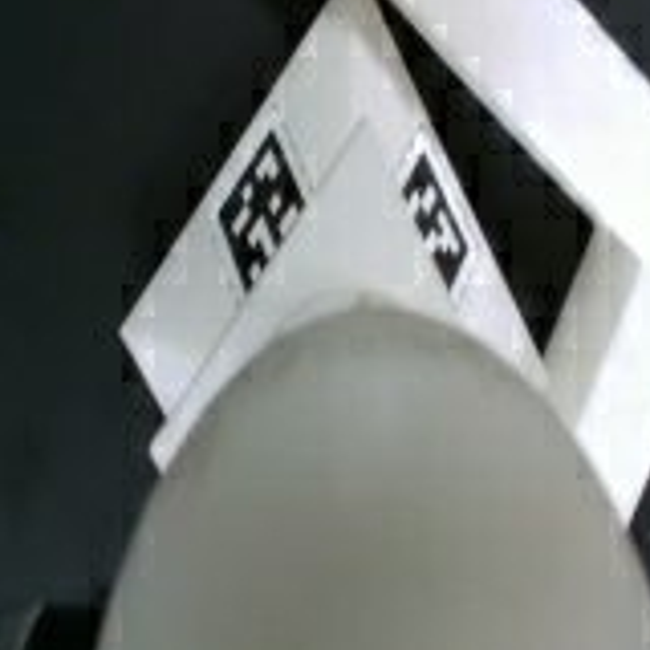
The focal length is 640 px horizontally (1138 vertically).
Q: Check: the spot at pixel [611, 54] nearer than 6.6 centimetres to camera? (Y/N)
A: N
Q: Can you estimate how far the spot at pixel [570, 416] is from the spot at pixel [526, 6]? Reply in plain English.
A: The spot at pixel [526, 6] and the spot at pixel [570, 416] sit about 5.9 centimetres from each other.
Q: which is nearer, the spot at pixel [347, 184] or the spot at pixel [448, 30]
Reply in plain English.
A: Depth-wise, of the spot at pixel [347, 184] and the spot at pixel [448, 30], the nearer is the spot at pixel [347, 184].
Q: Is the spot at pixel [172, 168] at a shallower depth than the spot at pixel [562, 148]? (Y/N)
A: N
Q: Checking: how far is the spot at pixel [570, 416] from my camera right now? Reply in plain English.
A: Looking through the camera, the spot at pixel [570, 416] is about 16.3 centimetres away.
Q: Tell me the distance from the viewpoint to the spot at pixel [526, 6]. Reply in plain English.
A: The estimated depth of the spot at pixel [526, 6] from the camera is 14.7 centimetres.
